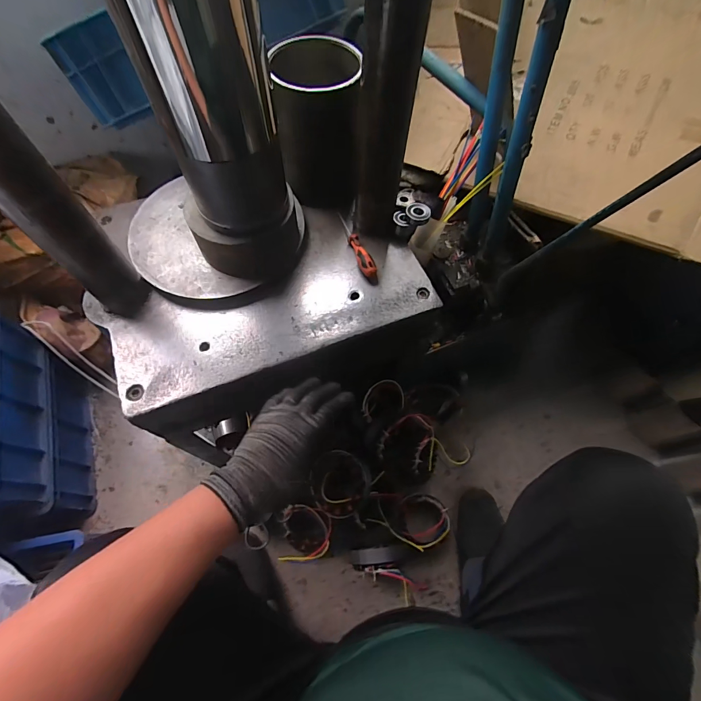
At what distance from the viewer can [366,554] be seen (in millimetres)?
698

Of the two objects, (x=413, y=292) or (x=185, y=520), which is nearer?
(x=185, y=520)

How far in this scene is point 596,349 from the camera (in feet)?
3.228

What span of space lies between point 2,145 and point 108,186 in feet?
2.101

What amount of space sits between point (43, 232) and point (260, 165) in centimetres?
24.0

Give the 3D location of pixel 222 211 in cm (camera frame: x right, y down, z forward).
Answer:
(-15.7, -17.1, 43.7)

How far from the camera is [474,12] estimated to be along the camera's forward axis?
1.550ft

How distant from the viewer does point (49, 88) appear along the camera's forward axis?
2.486 feet

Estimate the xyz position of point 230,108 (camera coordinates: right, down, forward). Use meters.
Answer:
(-0.119, -0.239, 0.353)

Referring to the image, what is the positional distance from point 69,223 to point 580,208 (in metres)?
0.757

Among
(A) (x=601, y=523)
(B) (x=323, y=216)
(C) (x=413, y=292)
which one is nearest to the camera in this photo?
(A) (x=601, y=523)

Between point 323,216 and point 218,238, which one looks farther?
point 323,216

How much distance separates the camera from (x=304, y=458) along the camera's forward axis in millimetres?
381

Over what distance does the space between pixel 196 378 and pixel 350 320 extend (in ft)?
0.739

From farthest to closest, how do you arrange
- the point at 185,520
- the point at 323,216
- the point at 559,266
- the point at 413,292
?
the point at 559,266 > the point at 323,216 > the point at 413,292 > the point at 185,520

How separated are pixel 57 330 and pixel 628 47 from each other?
1.304m

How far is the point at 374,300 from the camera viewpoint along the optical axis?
534 mm

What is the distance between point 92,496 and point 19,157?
773 mm

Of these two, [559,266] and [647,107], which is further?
[559,266]

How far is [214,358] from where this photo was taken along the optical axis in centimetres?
48.7

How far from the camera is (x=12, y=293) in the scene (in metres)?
0.835

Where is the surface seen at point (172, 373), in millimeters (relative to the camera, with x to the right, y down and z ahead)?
(-238, 30, 478)

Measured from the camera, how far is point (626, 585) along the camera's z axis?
39.7cm
